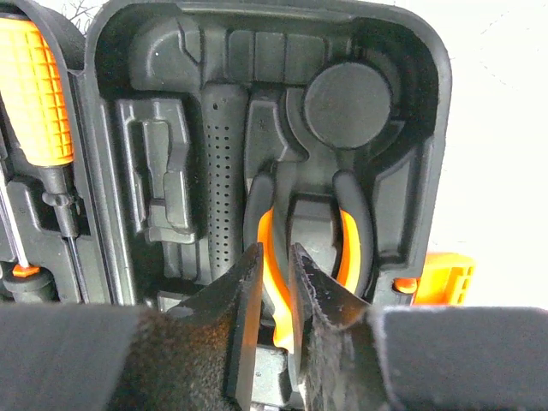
1. Sharing only one half of the picture, right or left, which half would mostly leave out the black case at 134,79?
Right.
2. For 'the gripper does not have the stubby screwdriver at 31,90 on its ___ side' to be inaccurate in the camera view, which word goes in the blank, right or left?
Left.
